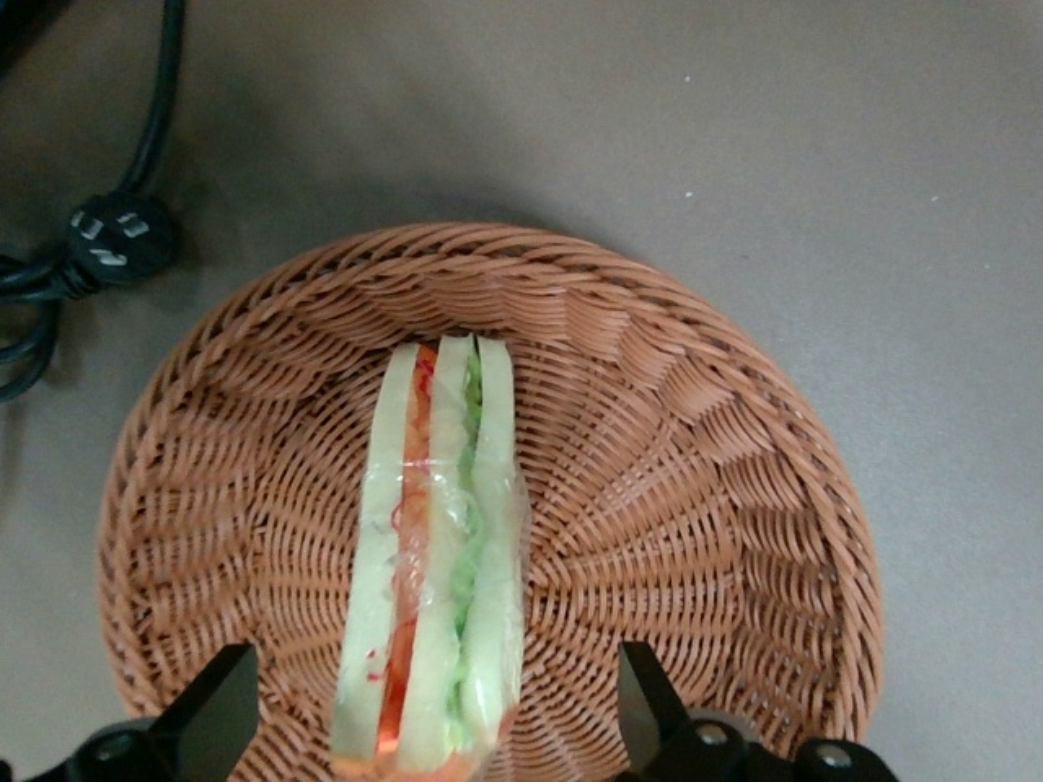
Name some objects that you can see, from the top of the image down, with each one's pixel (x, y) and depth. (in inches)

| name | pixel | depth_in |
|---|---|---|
| black power plug | [116, 238] | 9.2 |
| brown wicker basket | [688, 500] | 9.8 |
| wrapped sandwich | [429, 681] | 7.1 |

